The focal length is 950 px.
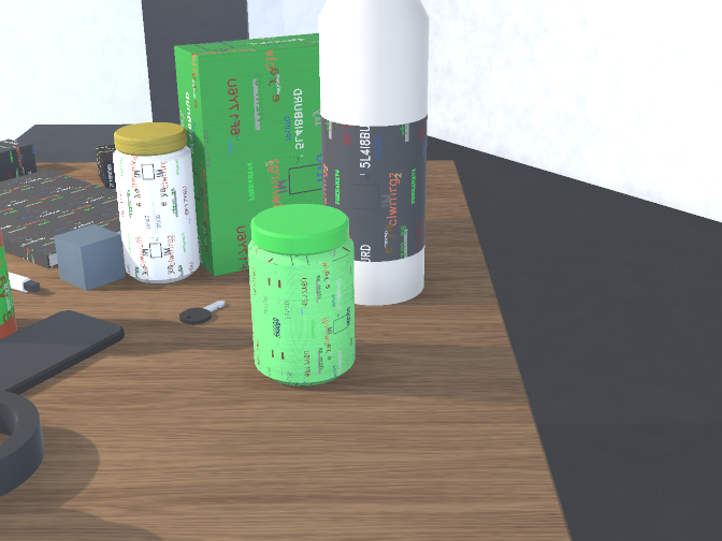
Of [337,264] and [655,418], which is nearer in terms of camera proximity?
[337,264]

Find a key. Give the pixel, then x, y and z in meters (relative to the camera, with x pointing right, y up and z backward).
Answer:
(200,313), at (-0.132, -0.036, -0.784)

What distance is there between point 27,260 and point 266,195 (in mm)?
241

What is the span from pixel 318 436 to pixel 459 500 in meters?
0.110

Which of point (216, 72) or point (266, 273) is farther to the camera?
point (216, 72)

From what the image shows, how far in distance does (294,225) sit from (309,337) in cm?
7.8

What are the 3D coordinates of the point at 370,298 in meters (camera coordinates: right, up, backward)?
(0.008, -0.024, -0.803)

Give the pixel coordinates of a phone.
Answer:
(23,356)

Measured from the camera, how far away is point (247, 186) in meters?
0.849

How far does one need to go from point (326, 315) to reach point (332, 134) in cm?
17.6

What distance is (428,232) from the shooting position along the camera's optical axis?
966 mm

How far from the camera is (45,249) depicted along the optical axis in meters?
0.892

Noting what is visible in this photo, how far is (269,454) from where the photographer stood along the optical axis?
601 mm

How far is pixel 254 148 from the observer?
84.0cm

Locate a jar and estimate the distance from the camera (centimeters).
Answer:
(156, 202), 81.6 centimeters

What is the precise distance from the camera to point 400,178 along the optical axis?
2.515 feet

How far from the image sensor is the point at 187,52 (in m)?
0.808

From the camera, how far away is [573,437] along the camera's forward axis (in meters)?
1.853

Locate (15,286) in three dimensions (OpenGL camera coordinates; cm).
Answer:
(-30.2, -1.4, -83.4)

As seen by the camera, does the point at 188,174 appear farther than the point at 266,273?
Yes
